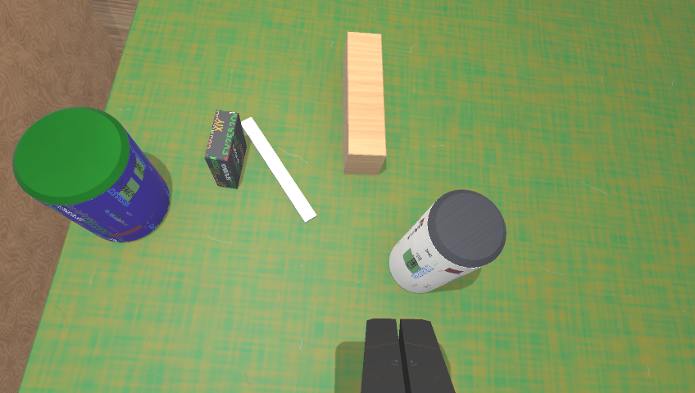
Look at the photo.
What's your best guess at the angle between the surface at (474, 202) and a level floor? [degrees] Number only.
0
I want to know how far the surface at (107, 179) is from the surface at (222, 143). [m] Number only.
0.093
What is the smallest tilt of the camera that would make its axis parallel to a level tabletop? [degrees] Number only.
69
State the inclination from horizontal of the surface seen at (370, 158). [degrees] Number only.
88
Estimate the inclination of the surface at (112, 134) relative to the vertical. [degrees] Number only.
90
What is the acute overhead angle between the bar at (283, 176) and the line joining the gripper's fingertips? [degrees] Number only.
55
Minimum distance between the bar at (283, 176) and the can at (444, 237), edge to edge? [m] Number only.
0.077
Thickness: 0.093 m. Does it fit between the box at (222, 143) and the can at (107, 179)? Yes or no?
no
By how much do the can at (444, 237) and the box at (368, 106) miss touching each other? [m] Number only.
0.069
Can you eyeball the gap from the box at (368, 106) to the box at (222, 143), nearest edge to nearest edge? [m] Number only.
0.095
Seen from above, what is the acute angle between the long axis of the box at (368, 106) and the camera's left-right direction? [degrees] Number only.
90
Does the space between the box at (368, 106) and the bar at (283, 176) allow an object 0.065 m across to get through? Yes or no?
no
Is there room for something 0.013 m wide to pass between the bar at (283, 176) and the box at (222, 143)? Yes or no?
no
